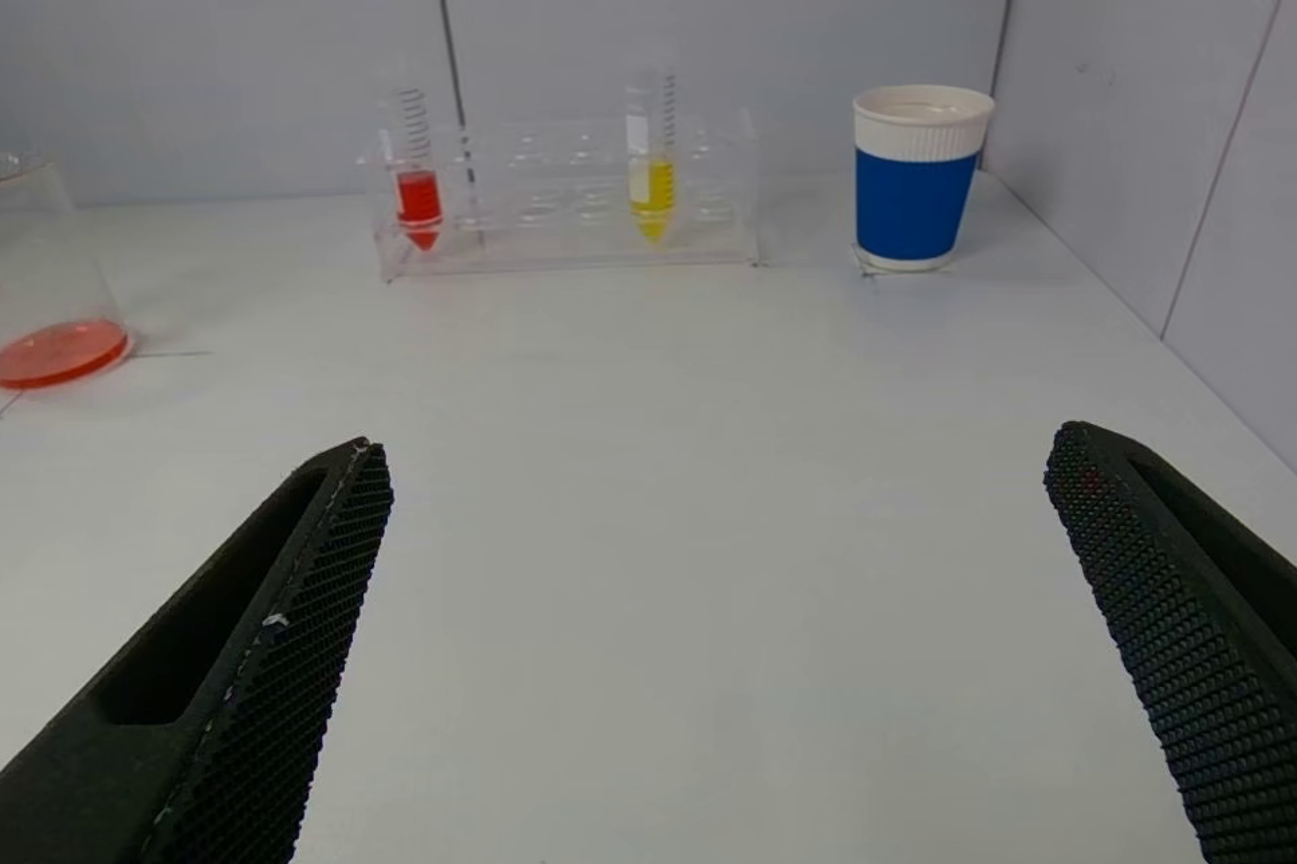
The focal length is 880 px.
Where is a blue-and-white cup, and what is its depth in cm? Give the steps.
Pixel: (892, 169)
Edges: (924, 85), (924, 270)
Apparent span = 270 - 85 = 185 px
Real span ≈ 11.0 cm
Depth = focal length × real span / apparent span = 880 × 11.0 / 185 = 52.3 cm
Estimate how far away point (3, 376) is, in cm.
45.3
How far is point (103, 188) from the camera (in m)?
0.696
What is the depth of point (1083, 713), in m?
0.264
